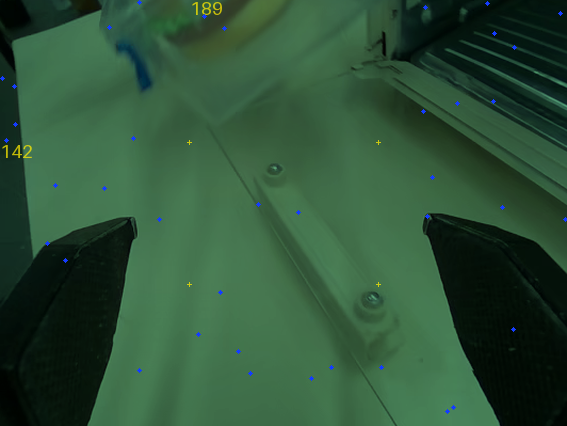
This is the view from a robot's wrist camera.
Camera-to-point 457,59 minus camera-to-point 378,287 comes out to 0.073 m.
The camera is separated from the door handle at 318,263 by 0.229 m.
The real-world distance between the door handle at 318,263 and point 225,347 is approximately 0.066 m.
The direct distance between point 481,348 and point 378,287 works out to 0.142 m.
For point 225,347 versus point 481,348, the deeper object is point 225,347.
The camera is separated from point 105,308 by 0.082 m.
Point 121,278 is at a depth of 0.094 m.
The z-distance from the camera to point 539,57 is 0.277 m.
